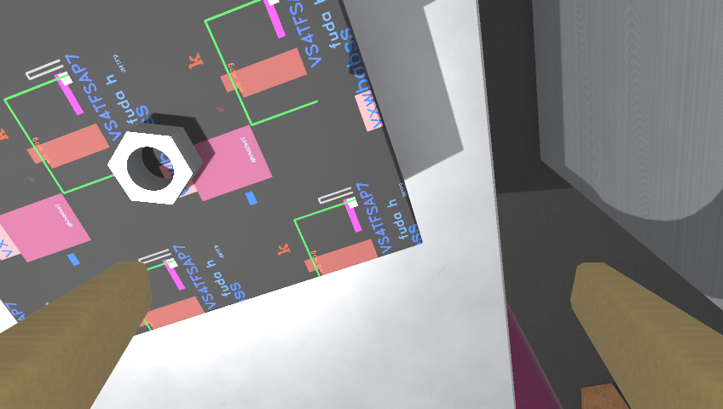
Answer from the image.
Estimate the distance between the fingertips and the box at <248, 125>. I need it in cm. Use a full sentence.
The box at <248, 125> sits 13.8 centimetres from the gripper's fingertips.
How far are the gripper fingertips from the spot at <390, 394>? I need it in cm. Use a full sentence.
The straight-line distance between the gripper tips and the spot at <390, 394> is 33.7 centimetres.
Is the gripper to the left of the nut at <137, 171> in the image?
Nope.
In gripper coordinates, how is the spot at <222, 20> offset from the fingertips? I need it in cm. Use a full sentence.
In gripper coordinates, the offset from the fingertips to the spot at <222, 20> is 6.0 centimetres left, 5.1 centimetres up and 12.8 centimetres forward.
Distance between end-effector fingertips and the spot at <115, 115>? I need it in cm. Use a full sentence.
Measured at the fingertips, my distance to the spot at <115, 115> is 16.9 centimetres.
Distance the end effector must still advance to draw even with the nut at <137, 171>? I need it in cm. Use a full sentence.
Ignoring sideways offset, the nut at <137, 171> is ahead of the fingertips along the gripper's pointing direction by 11.7 centimetres.
